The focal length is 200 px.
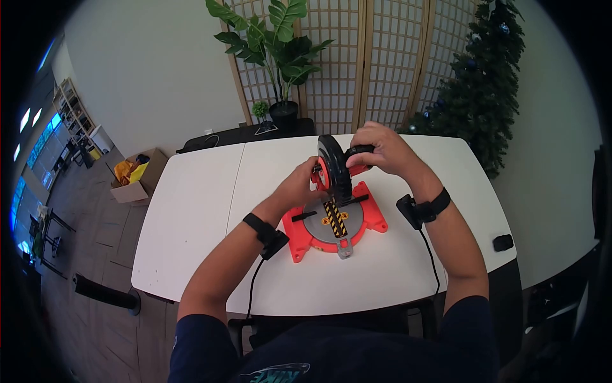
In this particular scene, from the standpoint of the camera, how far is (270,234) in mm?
369

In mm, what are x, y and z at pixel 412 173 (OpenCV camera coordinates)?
(164, -33, 281)

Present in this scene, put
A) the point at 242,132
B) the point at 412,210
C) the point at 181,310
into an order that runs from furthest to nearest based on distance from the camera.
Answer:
the point at 242,132 → the point at 412,210 → the point at 181,310

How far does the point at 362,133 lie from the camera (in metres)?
0.29

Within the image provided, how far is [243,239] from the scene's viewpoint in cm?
31.8

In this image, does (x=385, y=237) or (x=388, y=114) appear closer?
(x=385, y=237)

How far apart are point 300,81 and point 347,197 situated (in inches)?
37.56

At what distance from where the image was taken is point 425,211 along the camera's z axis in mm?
294

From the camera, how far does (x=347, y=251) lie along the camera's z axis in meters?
0.44

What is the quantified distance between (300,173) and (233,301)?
0.35 meters

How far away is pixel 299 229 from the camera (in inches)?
18.52

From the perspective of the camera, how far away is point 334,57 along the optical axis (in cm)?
95.1

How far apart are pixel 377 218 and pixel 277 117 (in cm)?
93.6

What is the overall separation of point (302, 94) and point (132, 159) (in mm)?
1858

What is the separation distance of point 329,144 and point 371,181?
288 millimetres

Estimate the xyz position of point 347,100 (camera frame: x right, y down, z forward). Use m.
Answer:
(0.256, -0.637, 1.202)

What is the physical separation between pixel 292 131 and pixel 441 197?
42.56 inches

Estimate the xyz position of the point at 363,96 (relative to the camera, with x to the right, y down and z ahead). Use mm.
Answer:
(355, -658, 1160)

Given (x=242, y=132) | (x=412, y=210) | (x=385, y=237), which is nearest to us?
(x=412, y=210)

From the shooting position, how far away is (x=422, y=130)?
1.03 m

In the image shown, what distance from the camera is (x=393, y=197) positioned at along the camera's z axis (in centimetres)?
55.1

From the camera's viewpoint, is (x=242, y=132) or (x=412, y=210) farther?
(x=242, y=132)

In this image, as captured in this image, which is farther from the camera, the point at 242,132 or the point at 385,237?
the point at 242,132
